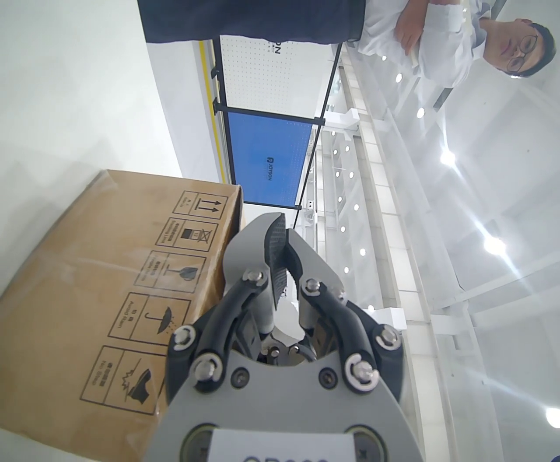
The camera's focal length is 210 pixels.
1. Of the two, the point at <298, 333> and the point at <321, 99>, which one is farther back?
point at <321, 99>
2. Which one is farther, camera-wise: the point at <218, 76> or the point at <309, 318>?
point at <218, 76>
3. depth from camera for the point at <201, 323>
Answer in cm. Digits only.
7.8
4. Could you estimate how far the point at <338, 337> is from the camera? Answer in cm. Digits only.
7.1
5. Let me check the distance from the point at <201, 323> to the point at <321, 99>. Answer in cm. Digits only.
240.2
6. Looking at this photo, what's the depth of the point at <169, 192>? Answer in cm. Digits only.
22.0
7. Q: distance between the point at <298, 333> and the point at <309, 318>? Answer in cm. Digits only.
14.0
